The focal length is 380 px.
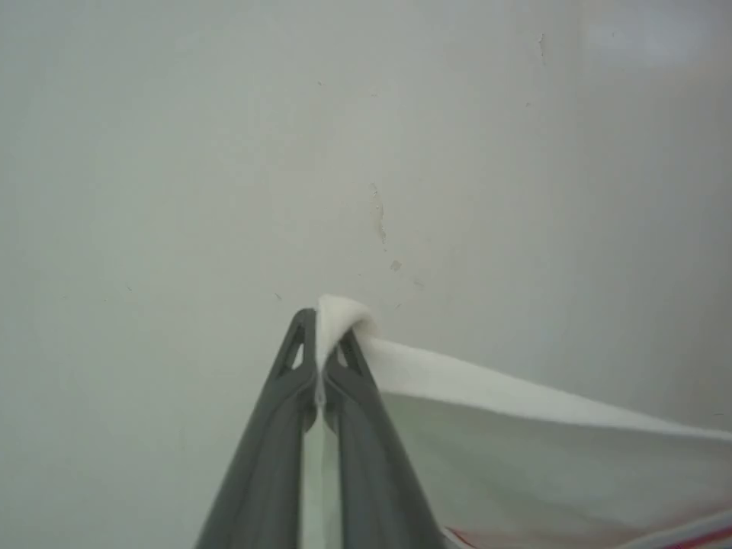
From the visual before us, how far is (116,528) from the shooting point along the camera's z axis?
0.482m

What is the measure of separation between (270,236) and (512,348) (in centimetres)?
42.5

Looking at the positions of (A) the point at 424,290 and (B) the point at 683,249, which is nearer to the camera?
(A) the point at 424,290

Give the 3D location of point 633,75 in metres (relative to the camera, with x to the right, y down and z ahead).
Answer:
(0.484, -0.362, 0.698)

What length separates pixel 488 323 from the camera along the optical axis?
2.053 feet

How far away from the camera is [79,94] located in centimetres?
43.9

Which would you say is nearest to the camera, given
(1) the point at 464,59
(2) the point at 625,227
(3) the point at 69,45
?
(3) the point at 69,45

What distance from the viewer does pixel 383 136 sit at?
0.564m

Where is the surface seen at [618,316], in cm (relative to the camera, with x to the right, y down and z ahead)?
(44.4, 7.3, 69.9)

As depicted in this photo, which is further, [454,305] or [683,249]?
[683,249]

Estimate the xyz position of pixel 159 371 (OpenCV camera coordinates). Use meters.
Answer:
(-0.276, 0.131, 0.483)

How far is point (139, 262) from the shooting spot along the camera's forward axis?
0.470 meters

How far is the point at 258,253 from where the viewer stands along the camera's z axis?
20.31 inches

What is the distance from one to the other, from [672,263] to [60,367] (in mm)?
1010

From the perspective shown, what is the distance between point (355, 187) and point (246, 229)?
0.553 ft

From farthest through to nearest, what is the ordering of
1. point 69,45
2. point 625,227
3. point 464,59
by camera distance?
point 625,227 → point 464,59 → point 69,45

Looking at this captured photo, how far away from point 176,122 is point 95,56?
0.132m

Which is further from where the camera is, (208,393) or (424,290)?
(424,290)

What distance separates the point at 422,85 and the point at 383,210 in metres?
0.207

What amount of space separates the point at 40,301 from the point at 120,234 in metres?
0.129

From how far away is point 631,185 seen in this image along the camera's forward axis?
2.289 ft

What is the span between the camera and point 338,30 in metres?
0.544

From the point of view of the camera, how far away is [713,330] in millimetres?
767
